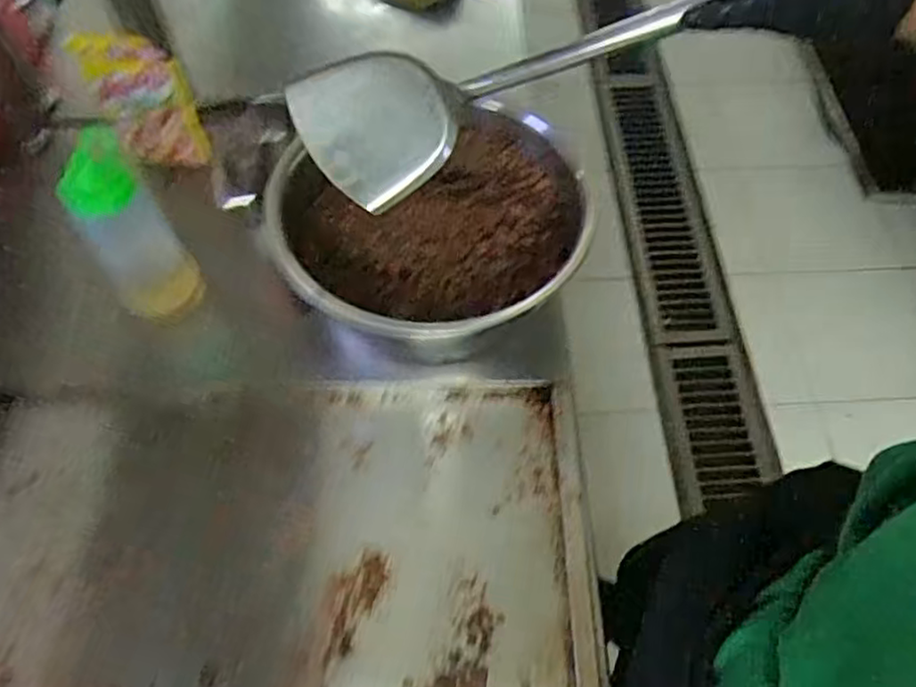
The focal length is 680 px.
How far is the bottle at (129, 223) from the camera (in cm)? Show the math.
Edges: (77, 133), (187, 310)
Actual span ≈ 22.2 cm
Span in pixels = √((187 − 77)² + (310 − 133)²) = 208 px
Depth = focal length × actual span ÷ span in pixels = 680 × 22.2 ÷ 208 = 72.6 cm
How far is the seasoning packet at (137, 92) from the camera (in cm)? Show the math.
Edges: (64, 41), (209, 163)
Actual span ≈ 22.9 cm
Span in pixels = √((209 − 64)² + (163 − 41)²) = 189 px
Depth = focal length × actual span ÷ span in pixels = 680 × 22.9 ÷ 189 = 82.4 cm
